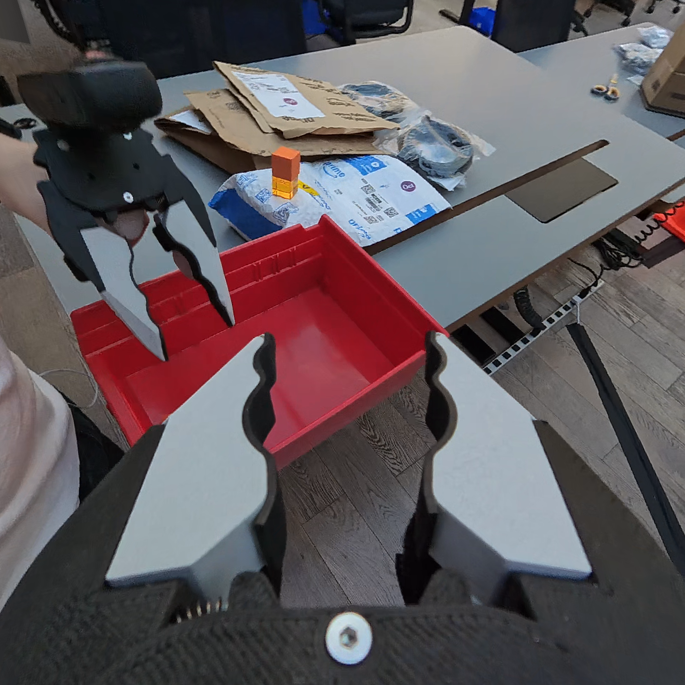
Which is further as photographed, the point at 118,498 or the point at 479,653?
the point at 118,498

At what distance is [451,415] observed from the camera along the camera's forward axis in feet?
0.30

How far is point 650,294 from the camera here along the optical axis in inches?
73.46

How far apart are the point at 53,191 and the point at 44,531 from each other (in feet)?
0.93

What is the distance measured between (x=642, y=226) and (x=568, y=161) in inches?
73.90

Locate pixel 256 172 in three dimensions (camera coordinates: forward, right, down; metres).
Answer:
(0.534, -0.110, -0.219)

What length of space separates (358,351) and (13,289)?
1.70m

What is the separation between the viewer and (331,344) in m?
0.48

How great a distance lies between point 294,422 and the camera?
0.42 m

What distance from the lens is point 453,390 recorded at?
0.10 metres

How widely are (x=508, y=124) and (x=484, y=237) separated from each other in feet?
1.30

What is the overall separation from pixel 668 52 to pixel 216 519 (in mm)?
1745

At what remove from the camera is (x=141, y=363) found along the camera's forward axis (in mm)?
434

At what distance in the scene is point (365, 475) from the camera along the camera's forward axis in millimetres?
1251

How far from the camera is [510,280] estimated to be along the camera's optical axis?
58.4 centimetres

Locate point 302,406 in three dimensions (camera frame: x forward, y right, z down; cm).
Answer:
(43.2, -4.2, 7.5)

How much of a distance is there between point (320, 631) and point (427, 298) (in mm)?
524

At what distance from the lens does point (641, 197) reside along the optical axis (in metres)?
0.75

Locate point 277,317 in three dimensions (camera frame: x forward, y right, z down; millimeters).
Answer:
(501, -80, -28)
